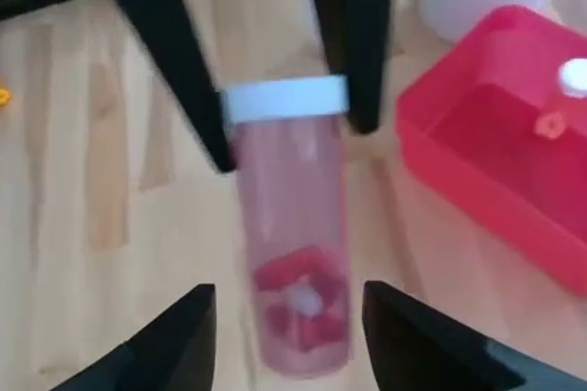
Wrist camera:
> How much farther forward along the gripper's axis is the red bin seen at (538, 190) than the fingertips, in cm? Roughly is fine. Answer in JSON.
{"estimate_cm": 22}
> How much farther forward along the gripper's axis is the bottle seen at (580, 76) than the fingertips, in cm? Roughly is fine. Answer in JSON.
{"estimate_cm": 21}
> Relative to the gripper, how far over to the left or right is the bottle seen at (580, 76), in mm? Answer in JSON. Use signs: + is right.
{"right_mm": 196}
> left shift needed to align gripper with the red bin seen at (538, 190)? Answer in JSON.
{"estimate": false}
